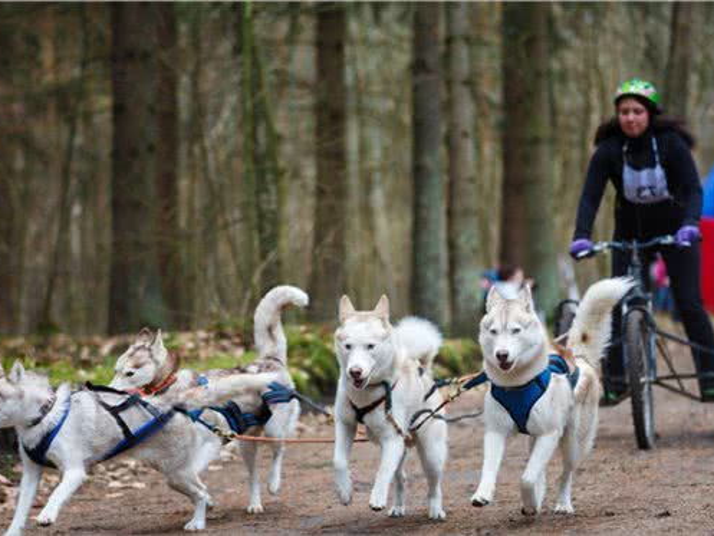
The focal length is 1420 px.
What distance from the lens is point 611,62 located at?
32454 millimetres

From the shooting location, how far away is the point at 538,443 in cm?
698

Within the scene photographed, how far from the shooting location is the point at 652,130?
1043 cm

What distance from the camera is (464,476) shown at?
947cm

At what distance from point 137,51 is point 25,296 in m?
16.0

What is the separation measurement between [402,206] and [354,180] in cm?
878

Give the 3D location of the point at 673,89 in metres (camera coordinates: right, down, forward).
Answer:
(5.93, -3.34, 26.56)

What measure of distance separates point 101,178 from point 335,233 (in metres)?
10.9

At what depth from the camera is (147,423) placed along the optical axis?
745cm

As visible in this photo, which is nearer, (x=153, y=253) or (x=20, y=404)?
(x=20, y=404)

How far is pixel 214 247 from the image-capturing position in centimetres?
2604

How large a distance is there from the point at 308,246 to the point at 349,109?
316 centimetres

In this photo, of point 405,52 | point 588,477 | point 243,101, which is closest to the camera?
point 588,477

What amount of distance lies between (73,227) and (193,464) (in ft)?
96.6

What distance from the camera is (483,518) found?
7418 millimetres

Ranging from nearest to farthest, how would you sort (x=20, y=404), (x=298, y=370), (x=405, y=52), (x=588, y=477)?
(x=20, y=404) → (x=588, y=477) → (x=298, y=370) → (x=405, y=52)

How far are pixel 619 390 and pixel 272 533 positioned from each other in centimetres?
416

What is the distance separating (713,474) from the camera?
876cm

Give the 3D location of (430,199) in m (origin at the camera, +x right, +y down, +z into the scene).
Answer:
(0.96, -0.90, 18.63)

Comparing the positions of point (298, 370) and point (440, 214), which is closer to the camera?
point (298, 370)

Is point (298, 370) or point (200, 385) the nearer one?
point (200, 385)

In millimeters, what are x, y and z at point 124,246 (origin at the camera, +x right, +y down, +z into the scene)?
(-2998, -278, 18375)

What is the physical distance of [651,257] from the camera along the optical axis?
10.5 m
